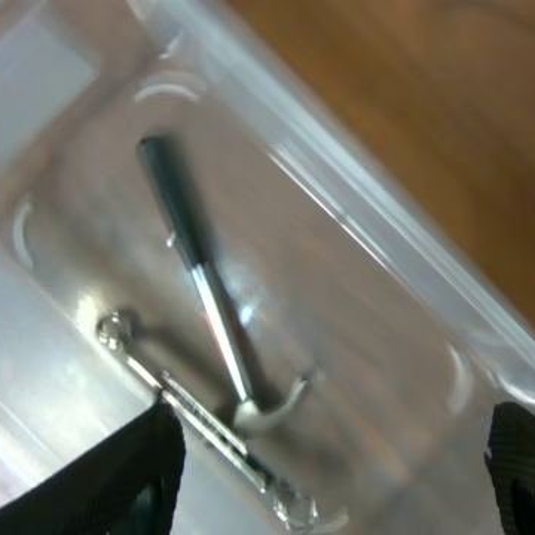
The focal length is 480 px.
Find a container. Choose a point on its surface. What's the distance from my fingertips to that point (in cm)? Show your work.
Where the fingertips would meet: pixel (331, 442), depth ≈ 9.5 cm
Container: pixel (15, 235), depth ≈ 28.9 cm
Forward = object depth - fingertip depth = 28.9 - 9.5 = 19.4 cm
Right of the fingertips ≈ -19.1 cm
Down from the fingertips ≈ -5.3 cm
Straight-line distance = √(forward² + right² + down²) = √(19.4² + (-19.1)² + (-5.3)²) = 27.7 cm
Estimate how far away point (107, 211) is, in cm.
29.1
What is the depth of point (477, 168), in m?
0.30
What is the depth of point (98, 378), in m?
0.29
